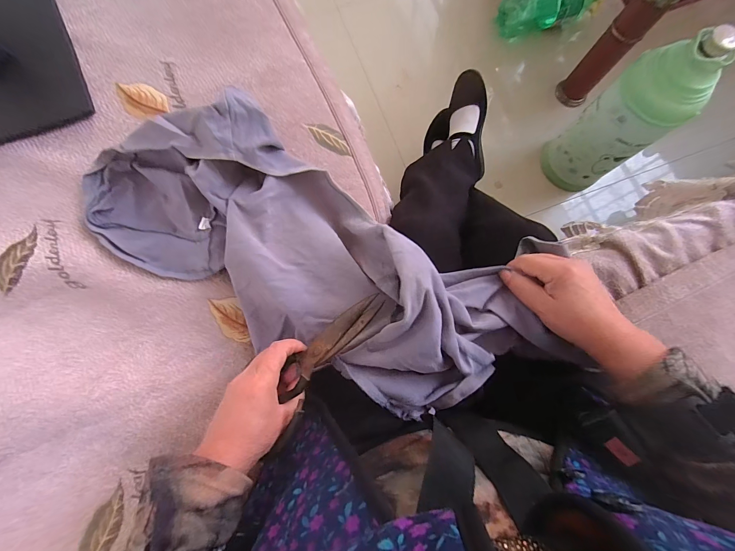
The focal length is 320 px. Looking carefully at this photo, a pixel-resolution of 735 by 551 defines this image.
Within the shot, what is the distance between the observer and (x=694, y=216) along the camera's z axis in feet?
1.512

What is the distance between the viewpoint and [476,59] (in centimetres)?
107.9

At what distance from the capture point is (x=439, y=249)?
403 mm

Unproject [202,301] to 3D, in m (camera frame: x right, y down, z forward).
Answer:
(-0.204, 0.032, 0.395)

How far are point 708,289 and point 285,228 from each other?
0.549 metres

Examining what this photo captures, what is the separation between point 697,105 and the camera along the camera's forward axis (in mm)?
548

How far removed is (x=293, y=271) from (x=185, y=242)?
144 millimetres

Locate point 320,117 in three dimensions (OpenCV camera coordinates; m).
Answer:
(-0.068, -0.226, 0.457)

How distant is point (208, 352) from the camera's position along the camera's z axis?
39.4cm

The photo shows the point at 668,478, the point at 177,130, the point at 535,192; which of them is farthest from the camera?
the point at 535,192

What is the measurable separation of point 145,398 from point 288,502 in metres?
0.232

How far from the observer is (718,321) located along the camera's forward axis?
1.337ft

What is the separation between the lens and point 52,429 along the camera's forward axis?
0.352 metres

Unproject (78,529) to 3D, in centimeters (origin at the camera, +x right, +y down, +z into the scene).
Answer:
(-30.8, 27.1, 34.0)

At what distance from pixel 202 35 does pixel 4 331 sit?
0.453 meters

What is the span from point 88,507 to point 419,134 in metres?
0.961

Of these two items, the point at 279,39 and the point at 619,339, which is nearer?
the point at 619,339

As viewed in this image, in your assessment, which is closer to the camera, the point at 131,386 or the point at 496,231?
the point at 131,386

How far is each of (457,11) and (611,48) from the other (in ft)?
1.658

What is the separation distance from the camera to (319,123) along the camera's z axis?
0.455 meters

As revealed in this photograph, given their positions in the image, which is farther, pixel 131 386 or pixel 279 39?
pixel 279 39

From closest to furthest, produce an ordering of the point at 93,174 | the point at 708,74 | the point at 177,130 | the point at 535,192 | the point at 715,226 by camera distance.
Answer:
the point at 177,130
the point at 93,174
the point at 715,226
the point at 708,74
the point at 535,192

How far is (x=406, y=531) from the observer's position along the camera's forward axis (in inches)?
5.30
